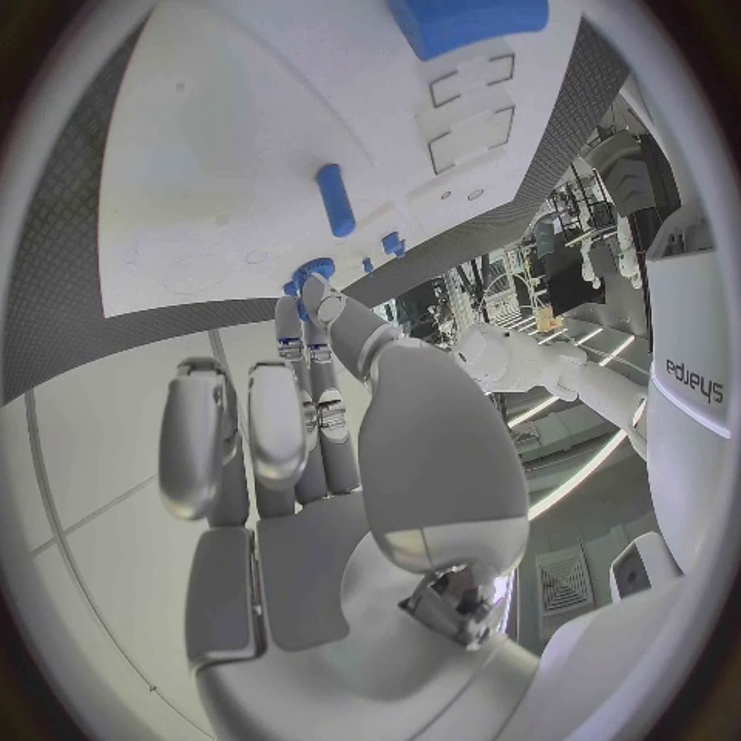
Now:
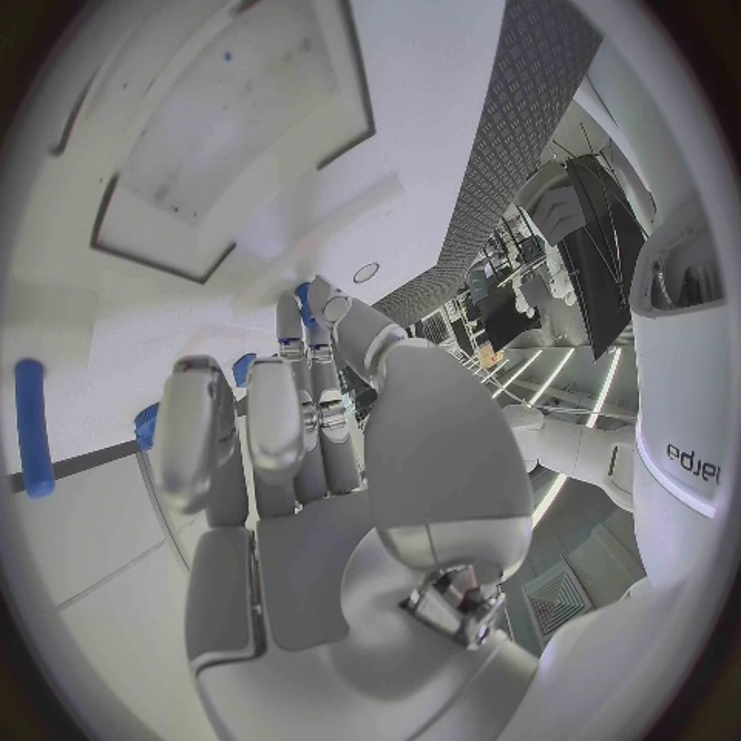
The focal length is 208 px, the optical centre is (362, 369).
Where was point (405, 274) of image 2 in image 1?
[495, 192]
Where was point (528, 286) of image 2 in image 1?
[597, 254]
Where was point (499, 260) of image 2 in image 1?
[569, 217]
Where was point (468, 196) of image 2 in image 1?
[544, 144]
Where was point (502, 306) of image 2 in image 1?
[568, 268]
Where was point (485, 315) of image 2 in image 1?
[549, 274]
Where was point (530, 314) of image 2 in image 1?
[595, 285]
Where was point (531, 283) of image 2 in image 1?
[600, 252]
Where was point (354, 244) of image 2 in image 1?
[476, 158]
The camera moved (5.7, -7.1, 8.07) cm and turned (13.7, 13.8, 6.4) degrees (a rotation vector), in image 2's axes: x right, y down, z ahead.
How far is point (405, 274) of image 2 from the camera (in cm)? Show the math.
In image 1: (495, 192)
Lens distortion: too large to triangulate
Estimated depth ~ 20.9 cm
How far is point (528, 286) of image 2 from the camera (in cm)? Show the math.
In image 1: (597, 254)
Lens distortion: too large to triangulate
Estimated depth ~ 169.3 cm
